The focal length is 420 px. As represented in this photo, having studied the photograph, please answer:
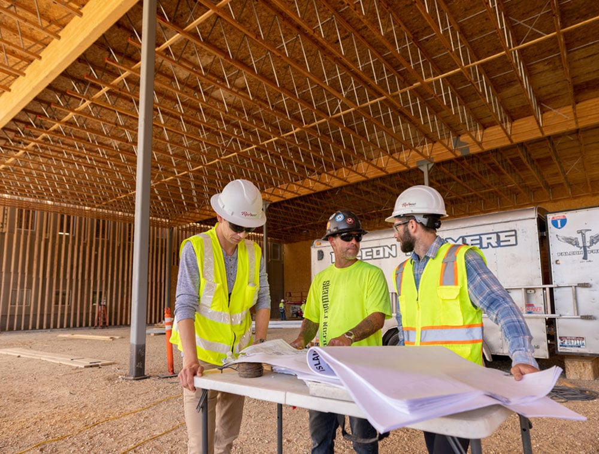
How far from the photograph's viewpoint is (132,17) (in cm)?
932

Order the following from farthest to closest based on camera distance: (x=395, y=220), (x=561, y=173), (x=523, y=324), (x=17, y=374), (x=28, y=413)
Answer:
(x=561, y=173), (x=17, y=374), (x=28, y=413), (x=395, y=220), (x=523, y=324)

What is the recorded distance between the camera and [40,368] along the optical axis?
8820 mm

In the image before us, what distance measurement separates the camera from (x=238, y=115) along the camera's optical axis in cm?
1260

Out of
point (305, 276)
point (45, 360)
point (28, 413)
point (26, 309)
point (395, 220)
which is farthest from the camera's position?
point (305, 276)

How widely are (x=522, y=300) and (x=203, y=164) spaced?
11.8 meters

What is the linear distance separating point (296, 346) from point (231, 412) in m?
0.59

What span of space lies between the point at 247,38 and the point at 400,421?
10.1m

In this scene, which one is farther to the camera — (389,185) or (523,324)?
(389,185)

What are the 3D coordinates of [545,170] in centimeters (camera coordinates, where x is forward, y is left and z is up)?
(1789, -1054, 244)

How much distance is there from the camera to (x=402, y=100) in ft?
40.5

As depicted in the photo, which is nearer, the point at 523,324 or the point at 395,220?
the point at 523,324

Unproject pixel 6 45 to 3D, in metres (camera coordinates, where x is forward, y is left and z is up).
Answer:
(10.13, 7.12, 4.39)

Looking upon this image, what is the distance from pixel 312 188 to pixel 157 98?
303 inches

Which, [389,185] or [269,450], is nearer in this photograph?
[269,450]

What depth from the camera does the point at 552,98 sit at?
12047 mm

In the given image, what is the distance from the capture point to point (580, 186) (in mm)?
19422

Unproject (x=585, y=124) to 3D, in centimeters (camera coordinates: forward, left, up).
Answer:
(1188, -814, 292)

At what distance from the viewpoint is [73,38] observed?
891 centimetres

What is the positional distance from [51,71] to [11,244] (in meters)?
14.4

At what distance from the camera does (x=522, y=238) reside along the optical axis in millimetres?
7438

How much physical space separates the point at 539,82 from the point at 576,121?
1.76 m

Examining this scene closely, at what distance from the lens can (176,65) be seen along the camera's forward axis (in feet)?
31.8
